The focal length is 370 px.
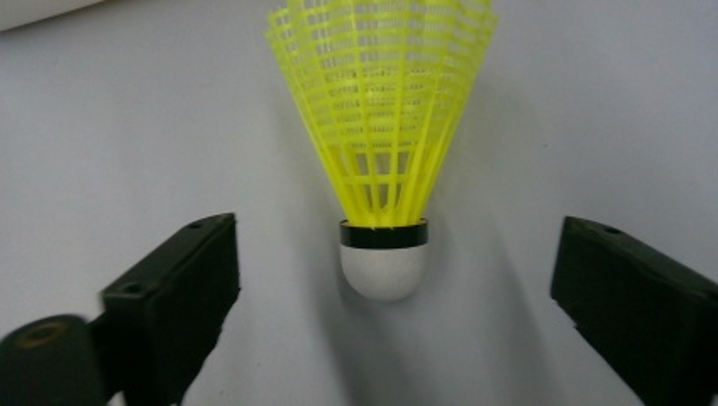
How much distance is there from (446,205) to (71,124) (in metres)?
0.150

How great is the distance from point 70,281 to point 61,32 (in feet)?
0.348

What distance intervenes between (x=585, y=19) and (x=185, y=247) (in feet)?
0.527

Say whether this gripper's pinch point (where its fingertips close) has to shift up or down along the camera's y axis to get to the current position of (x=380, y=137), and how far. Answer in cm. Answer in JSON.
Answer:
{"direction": "up", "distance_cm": 2.6}

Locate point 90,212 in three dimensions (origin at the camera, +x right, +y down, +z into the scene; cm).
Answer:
(-10.0, 0.3, 13.7)

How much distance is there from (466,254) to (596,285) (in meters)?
0.050

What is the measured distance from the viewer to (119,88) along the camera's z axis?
0.148 m

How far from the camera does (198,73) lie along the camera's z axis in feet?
0.481

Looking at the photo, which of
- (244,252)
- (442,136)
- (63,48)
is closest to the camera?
(442,136)

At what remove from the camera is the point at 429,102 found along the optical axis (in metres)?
0.096

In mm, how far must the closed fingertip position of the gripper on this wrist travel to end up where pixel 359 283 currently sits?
18

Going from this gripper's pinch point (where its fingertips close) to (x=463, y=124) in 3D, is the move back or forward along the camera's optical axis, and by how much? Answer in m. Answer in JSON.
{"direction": "forward", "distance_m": 0.022}

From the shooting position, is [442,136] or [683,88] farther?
[683,88]

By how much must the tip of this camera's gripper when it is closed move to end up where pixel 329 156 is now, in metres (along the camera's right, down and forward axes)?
(-0.017, -0.022, -0.009)

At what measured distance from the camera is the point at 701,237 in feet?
0.395

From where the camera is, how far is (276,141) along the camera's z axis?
13.8 cm

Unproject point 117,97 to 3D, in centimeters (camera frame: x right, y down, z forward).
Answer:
(-9.7, -4.3, 14.7)

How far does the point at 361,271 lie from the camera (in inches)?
4.33

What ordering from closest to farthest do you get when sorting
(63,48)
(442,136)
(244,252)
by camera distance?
1. (442,136)
2. (244,252)
3. (63,48)

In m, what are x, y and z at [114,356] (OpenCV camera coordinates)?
(-0.040, 0.025, 0.060)

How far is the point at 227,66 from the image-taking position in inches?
5.76

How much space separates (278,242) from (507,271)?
0.258 ft

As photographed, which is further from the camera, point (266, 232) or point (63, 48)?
point (63, 48)

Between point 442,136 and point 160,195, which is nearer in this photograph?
point 442,136

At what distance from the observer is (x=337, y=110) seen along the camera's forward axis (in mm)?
98

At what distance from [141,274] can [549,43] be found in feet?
0.503

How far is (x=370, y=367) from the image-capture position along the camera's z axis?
0.390 feet
